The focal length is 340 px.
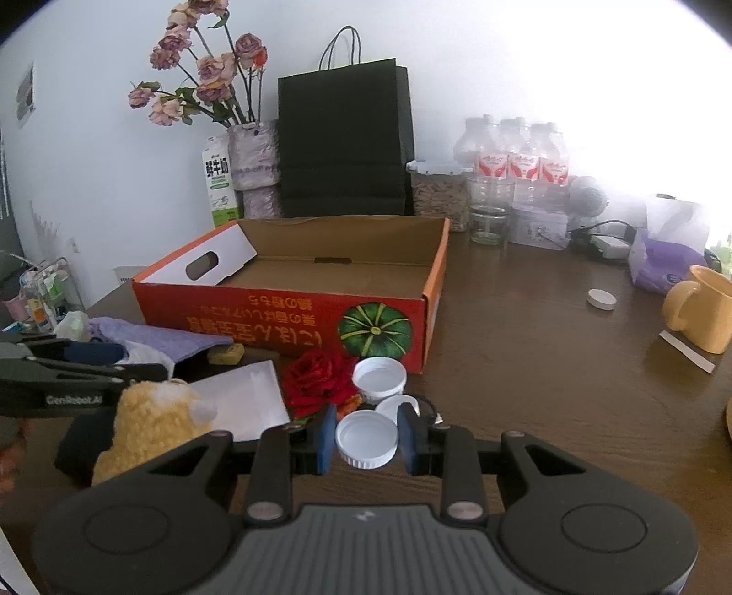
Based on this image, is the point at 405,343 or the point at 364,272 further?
the point at 364,272

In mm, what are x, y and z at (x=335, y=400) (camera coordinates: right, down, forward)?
(-21, 49, 233)

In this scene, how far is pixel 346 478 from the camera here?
0.660 feet

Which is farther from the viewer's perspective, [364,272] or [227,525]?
[364,272]

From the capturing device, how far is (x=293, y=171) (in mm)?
622

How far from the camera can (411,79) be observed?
0.545 metres

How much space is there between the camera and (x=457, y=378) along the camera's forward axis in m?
0.273

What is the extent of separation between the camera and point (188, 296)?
0.302 metres

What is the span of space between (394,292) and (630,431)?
0.295 m

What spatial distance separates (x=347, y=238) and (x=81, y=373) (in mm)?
390

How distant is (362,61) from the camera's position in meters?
0.546

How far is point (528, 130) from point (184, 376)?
0.683 m

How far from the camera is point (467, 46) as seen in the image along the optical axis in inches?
18.45

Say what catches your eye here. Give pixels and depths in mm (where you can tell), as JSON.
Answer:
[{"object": "open red cardboard box", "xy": [293, 316], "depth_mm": 278}, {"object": "white bottle cap", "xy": [367, 436], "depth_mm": 139}, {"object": "yellow mug", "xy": [701, 306]}]

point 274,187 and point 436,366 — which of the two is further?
point 274,187

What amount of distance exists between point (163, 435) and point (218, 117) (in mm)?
708

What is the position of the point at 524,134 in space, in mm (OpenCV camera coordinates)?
(302, -375, 521)

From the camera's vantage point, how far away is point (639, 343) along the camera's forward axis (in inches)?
11.22
